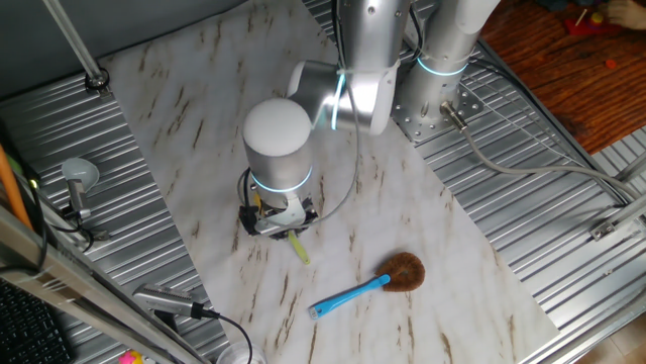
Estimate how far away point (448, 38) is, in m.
0.989
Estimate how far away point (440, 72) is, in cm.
107.7
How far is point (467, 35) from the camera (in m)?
0.979
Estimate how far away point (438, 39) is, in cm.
100.6
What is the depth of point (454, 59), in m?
1.038
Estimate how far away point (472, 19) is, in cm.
93.2
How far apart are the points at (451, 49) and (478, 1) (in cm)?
13.9
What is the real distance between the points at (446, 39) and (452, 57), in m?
0.052
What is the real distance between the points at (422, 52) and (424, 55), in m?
0.009
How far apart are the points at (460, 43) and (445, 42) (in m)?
0.032
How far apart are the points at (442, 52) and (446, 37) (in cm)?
4.1
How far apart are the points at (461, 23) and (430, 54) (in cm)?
11.8
